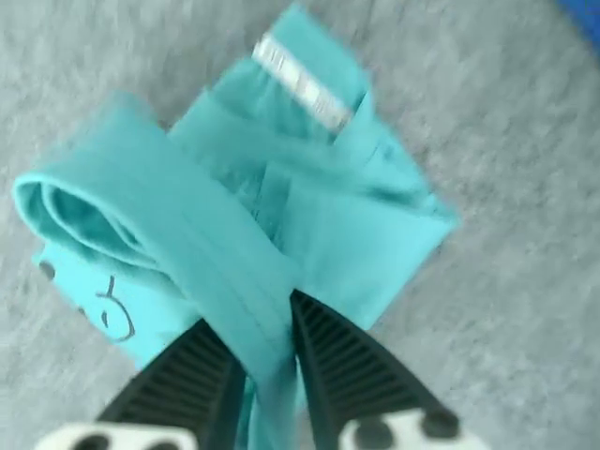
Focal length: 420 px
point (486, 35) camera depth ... 8.1 in
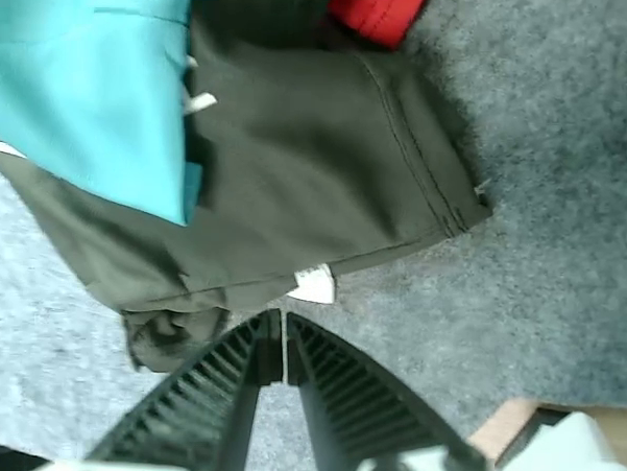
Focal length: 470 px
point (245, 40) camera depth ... 6.5 in
